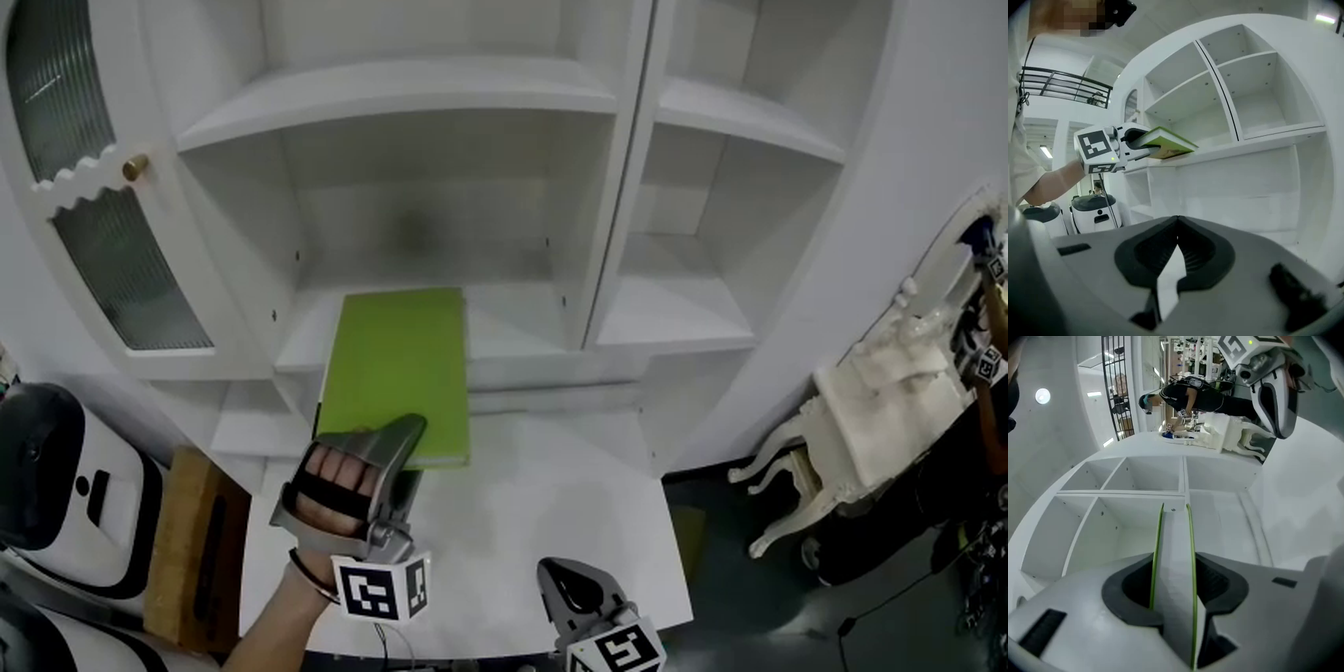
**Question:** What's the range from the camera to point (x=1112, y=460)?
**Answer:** I'd say 49.5 centimeters.

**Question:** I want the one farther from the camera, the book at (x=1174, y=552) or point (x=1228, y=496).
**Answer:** Looks like point (x=1228, y=496).

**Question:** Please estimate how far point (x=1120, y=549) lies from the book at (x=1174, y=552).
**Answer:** Estimated: 45.5 centimeters.

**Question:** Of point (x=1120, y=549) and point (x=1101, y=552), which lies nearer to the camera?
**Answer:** The nearer one is point (x=1101, y=552).

